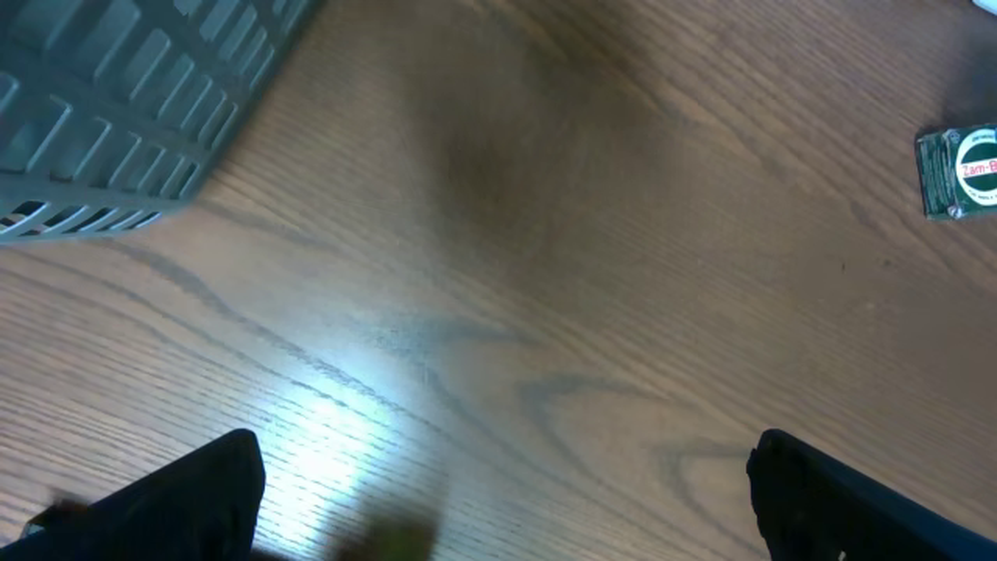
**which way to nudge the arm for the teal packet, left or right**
right

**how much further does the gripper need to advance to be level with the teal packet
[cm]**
29.7 centimeters

